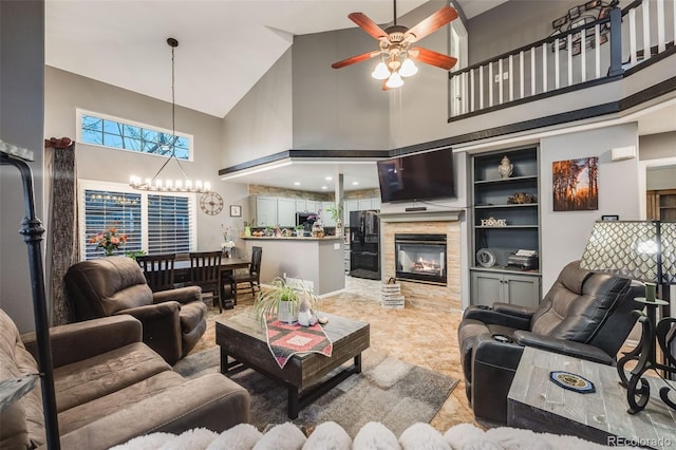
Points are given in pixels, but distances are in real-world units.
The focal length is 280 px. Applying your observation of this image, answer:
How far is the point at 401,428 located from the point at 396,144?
156 inches

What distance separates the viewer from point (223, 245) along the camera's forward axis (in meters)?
5.53

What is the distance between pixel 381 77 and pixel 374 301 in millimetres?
3515

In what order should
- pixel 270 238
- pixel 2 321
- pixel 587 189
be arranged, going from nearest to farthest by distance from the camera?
pixel 2 321, pixel 587 189, pixel 270 238

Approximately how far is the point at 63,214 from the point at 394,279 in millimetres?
4199

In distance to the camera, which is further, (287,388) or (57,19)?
(57,19)

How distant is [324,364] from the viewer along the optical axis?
1976mm

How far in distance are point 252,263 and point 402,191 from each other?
2.93 meters

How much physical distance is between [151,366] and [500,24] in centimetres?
645

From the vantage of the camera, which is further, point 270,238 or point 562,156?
point 270,238

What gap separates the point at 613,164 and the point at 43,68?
5.28 metres

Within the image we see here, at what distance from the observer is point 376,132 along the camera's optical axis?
4730mm

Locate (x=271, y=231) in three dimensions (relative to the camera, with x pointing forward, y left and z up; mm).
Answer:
(6230, 1470, -153)

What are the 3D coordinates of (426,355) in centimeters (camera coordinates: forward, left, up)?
(282, -89, -132)

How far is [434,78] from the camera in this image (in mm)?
4273

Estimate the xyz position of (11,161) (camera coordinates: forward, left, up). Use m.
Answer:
(0.61, 0.72, 0.14)

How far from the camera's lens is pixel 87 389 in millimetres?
1521

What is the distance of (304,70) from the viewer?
15.4 feet

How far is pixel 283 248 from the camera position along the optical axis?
5676mm

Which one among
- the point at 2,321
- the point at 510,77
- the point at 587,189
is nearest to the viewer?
the point at 2,321

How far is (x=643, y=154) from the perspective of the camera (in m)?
3.41

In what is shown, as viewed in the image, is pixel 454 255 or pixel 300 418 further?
pixel 454 255

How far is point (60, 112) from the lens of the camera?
4.44 m
